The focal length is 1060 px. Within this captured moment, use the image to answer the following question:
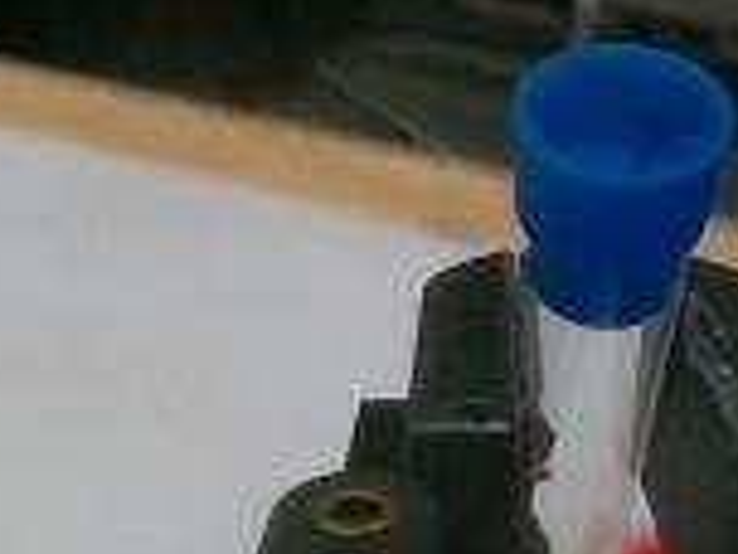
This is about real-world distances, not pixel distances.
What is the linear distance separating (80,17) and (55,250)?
1.33 m

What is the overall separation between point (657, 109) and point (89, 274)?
1.368ft

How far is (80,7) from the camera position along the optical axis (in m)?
1.70

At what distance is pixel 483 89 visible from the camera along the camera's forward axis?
6.616ft

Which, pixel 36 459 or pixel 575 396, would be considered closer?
pixel 575 396

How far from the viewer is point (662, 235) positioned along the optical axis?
65 millimetres

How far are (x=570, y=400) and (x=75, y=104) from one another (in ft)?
1.94

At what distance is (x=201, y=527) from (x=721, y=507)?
0.29m

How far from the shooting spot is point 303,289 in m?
0.45

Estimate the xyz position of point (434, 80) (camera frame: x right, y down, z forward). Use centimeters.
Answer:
(13.2, -37.8, 203.6)

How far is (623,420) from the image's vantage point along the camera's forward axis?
0.08 meters

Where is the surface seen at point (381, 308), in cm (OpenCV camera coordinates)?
(0.6, 1.3, 44.0)

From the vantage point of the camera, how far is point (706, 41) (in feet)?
7.03

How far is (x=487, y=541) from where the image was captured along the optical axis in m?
0.08

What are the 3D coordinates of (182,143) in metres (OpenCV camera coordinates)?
(-0.100, -0.073, 0.594)

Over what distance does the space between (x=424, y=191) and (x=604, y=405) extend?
481 mm

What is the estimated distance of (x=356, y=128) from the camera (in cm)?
186.9

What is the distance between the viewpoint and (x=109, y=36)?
5.647ft

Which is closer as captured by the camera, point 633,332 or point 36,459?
point 633,332

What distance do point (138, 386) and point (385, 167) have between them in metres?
0.22

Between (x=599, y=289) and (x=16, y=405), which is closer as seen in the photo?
(x=599, y=289)
